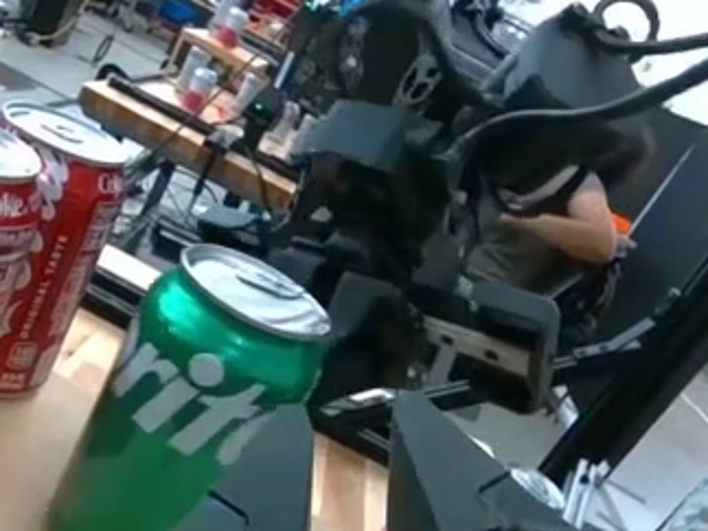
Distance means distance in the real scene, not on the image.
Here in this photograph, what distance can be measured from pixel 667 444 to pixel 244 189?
3.654m

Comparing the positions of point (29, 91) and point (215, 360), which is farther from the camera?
point (29, 91)

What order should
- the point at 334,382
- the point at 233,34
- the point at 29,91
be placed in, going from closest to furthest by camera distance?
the point at 334,382, the point at 233,34, the point at 29,91

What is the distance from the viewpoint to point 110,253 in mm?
864

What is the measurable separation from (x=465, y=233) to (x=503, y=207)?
2.8 centimetres

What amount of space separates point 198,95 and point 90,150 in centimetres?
173.8

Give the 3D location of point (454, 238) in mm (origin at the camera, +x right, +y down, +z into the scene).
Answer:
(46, -12, 349)

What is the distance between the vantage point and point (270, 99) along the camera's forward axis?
1.978 meters

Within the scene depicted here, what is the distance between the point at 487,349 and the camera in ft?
1.032

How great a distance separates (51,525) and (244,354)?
0.119 m

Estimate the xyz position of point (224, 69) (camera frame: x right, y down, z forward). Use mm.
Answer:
(-397, -592, 2158)

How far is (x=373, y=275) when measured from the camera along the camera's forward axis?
329 mm

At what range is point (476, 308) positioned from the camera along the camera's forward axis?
31.0 cm

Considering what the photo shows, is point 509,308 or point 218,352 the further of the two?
point 509,308

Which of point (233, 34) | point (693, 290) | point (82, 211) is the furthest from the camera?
point (233, 34)

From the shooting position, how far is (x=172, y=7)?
18.175ft

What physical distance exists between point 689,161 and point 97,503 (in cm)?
436.9

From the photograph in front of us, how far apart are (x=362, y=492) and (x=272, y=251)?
418mm

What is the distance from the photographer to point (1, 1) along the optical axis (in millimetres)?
5212

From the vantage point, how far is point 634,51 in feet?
1.185

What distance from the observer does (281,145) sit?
199.7 cm

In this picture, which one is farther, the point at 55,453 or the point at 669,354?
the point at 669,354

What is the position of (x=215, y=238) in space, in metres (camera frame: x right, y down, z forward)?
(-0.073, -0.014, 0.369)
